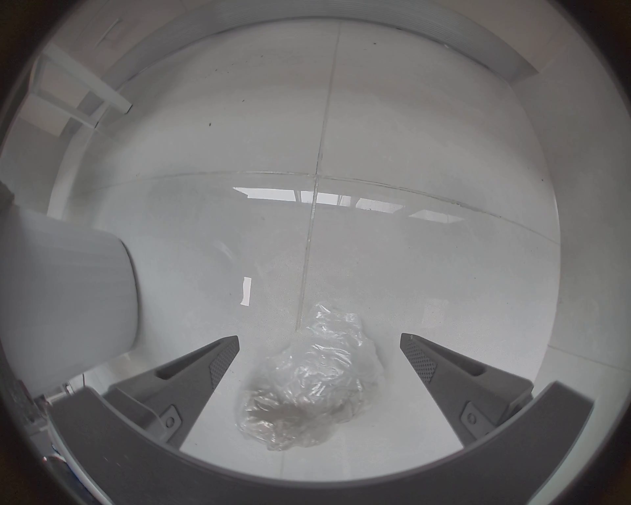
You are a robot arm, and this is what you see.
| the spot at pixel (388, 394) range from camera | 136 mm |
| the spot at pixel (230, 180) range from camera | 155 mm |
| the spot at pixel (411, 159) range from camera | 149 mm |
| the spot at pixel (297, 255) range from camera | 149 mm |
| the spot at pixel (426, 269) range from camera | 143 mm |
| the spot at pixel (209, 300) range from camera | 149 mm |
| the spot at pixel (167, 262) z-depth | 153 mm |
| distance the spot at pixel (411, 159) to the spot at pixel (297, 255) | 151 mm |
